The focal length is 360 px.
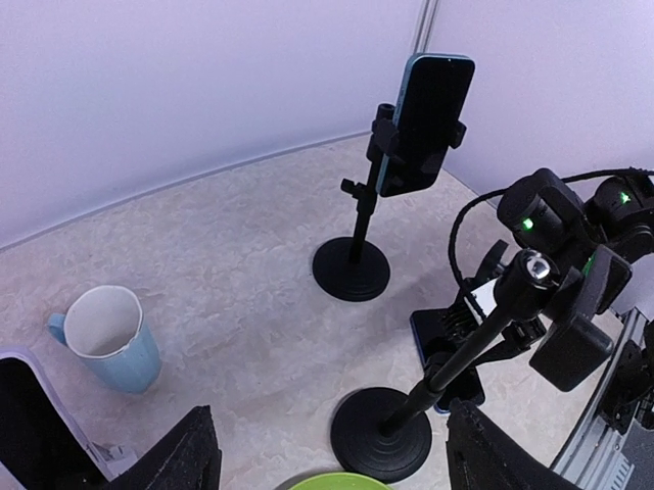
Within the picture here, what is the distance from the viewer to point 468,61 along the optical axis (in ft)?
0.844

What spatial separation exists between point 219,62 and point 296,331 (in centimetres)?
44.8

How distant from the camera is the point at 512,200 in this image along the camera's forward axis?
1.032ft

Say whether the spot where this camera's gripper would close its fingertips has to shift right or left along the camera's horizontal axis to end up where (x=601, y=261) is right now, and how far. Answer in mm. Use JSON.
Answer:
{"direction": "right", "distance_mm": 128}

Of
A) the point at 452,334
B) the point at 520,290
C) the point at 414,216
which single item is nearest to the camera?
the point at 520,290

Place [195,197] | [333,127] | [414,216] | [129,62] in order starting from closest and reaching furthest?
[129,62], [195,197], [414,216], [333,127]

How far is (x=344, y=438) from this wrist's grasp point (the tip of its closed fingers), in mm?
291

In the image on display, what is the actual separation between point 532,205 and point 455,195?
0.437 m

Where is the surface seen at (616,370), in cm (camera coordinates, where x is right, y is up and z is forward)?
(47.2, -20.4, 43.4)

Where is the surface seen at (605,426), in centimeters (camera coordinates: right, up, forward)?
(40.6, -26.5, 37.2)

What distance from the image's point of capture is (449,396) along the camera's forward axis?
0.394 meters

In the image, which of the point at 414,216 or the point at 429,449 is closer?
the point at 429,449

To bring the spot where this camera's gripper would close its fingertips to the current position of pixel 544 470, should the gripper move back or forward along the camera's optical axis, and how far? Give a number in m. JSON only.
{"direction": "back", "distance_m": 0.040}

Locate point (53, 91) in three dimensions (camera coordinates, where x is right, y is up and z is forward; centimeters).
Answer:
(-40.1, 22.5, 38.7)

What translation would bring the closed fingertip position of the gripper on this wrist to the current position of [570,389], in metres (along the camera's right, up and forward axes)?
(0.103, -0.011, 0.028)

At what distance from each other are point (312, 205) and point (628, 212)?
1.569ft

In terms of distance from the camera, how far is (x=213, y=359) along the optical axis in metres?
0.394

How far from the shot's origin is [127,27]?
15.75 inches

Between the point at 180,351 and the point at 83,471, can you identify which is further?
the point at 180,351

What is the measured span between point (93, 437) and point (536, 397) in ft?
1.806

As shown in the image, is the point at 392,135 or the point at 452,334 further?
the point at 452,334

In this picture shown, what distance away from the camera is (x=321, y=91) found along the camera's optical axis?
0.711m

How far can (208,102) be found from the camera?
0.574 m

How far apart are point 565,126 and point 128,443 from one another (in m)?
0.858

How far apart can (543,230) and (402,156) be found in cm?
14.8

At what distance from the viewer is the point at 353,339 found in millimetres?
443

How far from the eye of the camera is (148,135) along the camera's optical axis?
21.35 inches
